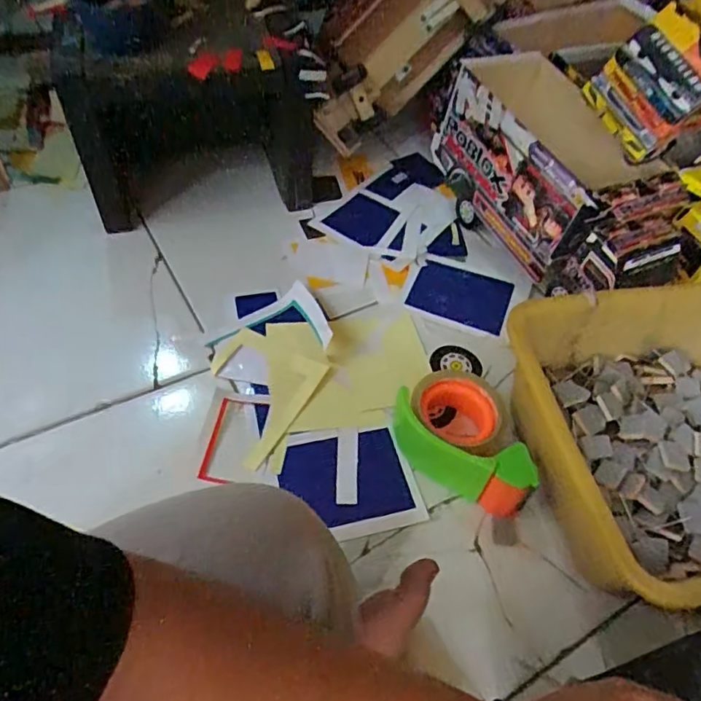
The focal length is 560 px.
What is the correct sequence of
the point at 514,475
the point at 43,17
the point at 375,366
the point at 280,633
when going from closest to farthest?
the point at 280,633 < the point at 514,475 < the point at 375,366 < the point at 43,17

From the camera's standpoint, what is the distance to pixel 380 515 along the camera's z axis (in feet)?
1.707

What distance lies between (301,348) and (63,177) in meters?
0.423

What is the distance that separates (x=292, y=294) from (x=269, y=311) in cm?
3.4

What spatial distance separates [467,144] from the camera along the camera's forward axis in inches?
28.31

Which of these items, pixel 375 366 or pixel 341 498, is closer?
pixel 341 498

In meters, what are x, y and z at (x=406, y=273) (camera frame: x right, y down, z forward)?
(0.072, -0.097, 0.715)

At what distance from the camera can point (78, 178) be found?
2.436 feet

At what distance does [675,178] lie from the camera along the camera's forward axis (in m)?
0.611

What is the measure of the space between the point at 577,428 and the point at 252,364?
33.0cm

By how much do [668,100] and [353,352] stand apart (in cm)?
39.8

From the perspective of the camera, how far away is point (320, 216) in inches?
31.00

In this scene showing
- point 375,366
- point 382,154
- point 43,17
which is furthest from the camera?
point 382,154

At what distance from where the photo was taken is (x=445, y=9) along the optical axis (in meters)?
0.829

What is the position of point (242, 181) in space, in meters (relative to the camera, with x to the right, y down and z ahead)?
(-0.169, -0.263, 0.880)

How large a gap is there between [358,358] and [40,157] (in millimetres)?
544

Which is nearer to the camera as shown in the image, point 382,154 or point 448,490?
point 448,490

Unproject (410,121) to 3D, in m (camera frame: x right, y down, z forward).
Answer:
(0.094, -0.358, 0.882)

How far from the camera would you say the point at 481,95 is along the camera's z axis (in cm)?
67.9

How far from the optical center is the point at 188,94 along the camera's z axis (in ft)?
2.237

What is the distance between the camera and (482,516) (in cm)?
52.1

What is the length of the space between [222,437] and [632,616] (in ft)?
1.296

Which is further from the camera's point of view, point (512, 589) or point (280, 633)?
point (512, 589)
